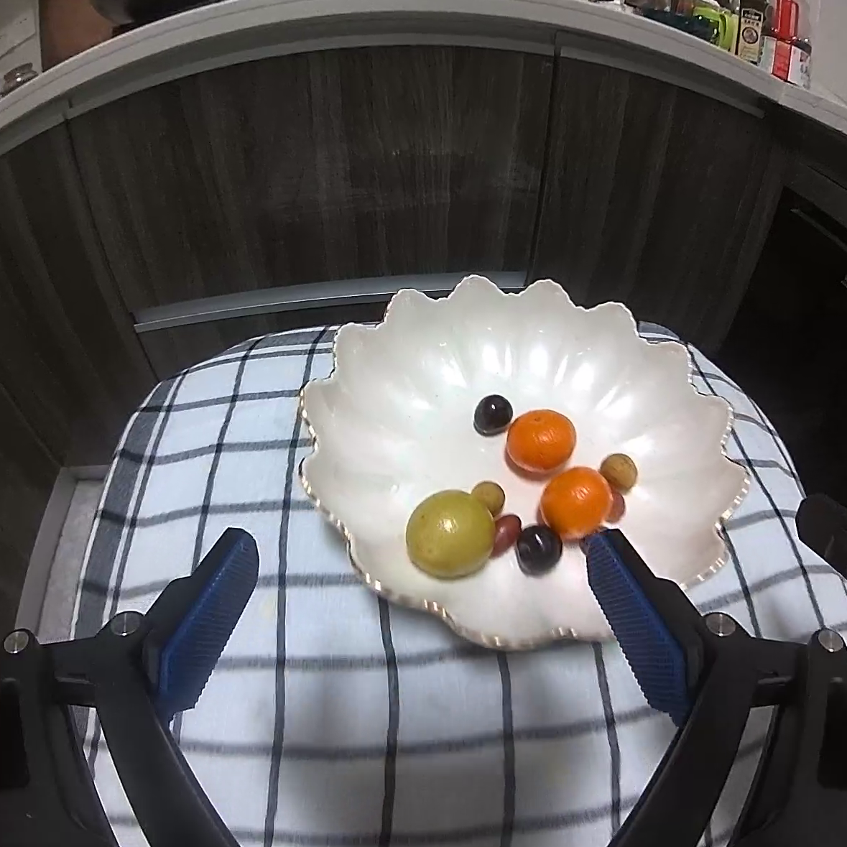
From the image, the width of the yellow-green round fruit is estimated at 48 millimetres.
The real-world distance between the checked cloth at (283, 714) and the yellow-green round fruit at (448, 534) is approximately 138 millimetres.
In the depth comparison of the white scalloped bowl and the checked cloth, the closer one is the checked cloth.
